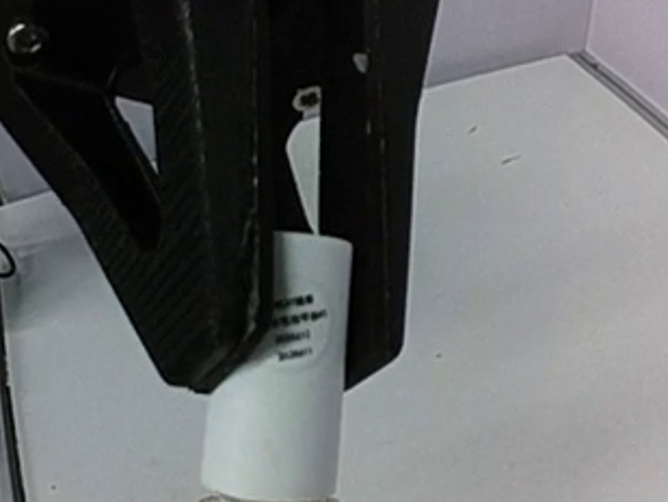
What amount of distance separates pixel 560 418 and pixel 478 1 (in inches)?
20.01

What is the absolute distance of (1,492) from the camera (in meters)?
0.480

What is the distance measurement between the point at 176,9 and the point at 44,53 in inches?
1.57

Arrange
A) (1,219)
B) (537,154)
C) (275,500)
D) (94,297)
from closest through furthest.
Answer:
(275,500)
(94,297)
(1,219)
(537,154)

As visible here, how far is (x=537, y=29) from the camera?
34.87 inches

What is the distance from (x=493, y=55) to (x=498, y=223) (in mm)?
301

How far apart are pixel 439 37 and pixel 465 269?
0.331m

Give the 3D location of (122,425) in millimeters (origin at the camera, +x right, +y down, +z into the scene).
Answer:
(-158, 132, 535)

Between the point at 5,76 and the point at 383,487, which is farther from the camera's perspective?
the point at 383,487

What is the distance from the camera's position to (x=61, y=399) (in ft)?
1.810

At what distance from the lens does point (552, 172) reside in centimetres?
73.4

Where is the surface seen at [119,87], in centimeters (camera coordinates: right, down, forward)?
(-3.5, -2.7, 11.7)

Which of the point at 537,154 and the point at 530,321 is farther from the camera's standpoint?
the point at 537,154

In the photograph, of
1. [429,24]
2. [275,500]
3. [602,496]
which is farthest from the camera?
[602,496]

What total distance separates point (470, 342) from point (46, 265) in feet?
1.268

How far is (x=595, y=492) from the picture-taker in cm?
48.4

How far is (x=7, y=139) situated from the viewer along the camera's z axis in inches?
28.12

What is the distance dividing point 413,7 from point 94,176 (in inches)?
2.05

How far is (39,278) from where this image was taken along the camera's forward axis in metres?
0.646

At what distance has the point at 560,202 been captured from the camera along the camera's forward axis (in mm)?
701

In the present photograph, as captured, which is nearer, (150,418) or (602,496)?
(602,496)

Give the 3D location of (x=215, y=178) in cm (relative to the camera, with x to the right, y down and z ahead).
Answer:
(-1.3, -0.8, 7.9)

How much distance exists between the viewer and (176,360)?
84 mm
